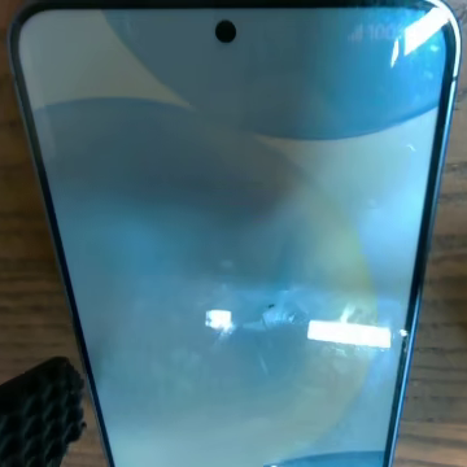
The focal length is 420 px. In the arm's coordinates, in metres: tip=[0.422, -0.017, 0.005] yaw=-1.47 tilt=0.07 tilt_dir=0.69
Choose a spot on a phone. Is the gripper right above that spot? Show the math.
Phone: pixel (238, 122)
Going straight down, the gripper lands at: (270, 383)
Error right in the image ≈ -0.005 m
Error up in the image ≈ 0.058 m
Image right, in the arm's axes = (cos(yaw), sin(yaw)) = (cos(-1.47), sin(-1.47)) = (0.101, -0.995)
Image up, in the arm's axes = (-sin(yaw), cos(yaw)) = (0.995, 0.101)
Move = error right × image right + error up × image up = -0.005 × (0.101, -0.995) + 0.058 × (0.995, 0.101) = (0.057, 0.011) m
Goal = tip + move = (0.422, -0.017) + (0.057, 0.011) = (0.479, -0.006) m
Distance to move = √(0.057² + 0.011²) = 0.058 m
Lined up (within 0.02 m)? 0.058 ≥ 0.02, so no
